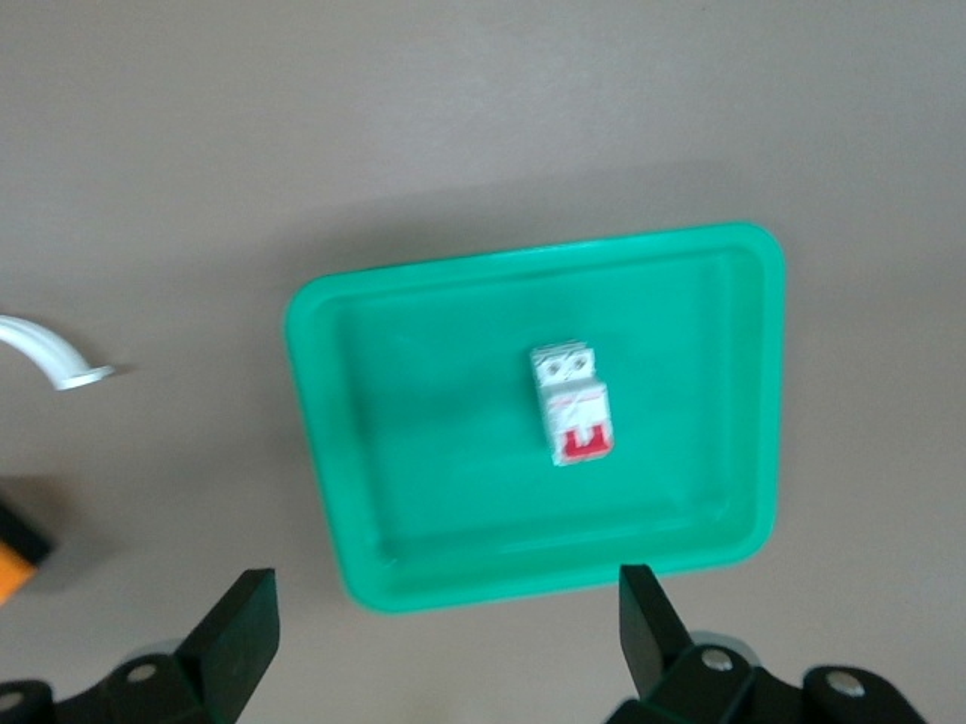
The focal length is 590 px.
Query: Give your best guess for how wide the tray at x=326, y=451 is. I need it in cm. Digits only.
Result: 33.6
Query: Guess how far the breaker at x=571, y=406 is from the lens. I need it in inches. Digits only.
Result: 14.3
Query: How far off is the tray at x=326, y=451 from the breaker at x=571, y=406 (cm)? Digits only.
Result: 17.4
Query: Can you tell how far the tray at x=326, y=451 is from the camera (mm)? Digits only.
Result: 409
